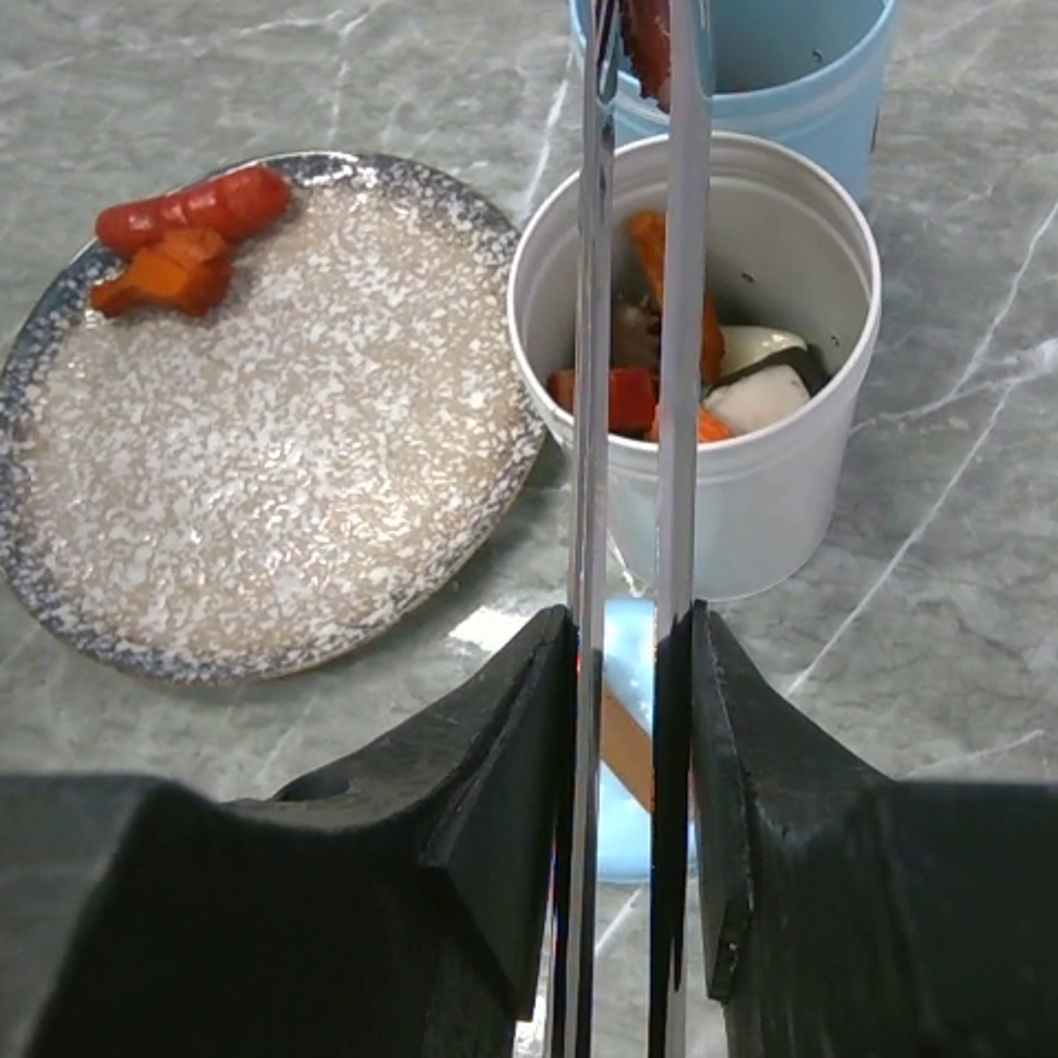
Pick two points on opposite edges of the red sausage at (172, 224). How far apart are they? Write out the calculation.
Real size ≈ 9.2 cm
Opposite edges: (106, 244), (290, 190)
Apparent size = sqrt((290 - 106)^2 + (244 - 190)^2) = 192 px
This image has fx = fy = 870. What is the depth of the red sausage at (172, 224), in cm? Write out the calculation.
Distance = focal length * real size / apparent size = 870 * 9.2 / 192 = 41.7 cm
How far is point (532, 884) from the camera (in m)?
0.10
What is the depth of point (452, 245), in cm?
42.6
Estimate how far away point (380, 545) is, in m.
0.38
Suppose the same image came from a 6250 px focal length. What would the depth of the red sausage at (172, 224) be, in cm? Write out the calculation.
Distance = focal length * real size / apparent size = 6250 * 9.2 / 192 = 299.5 cm
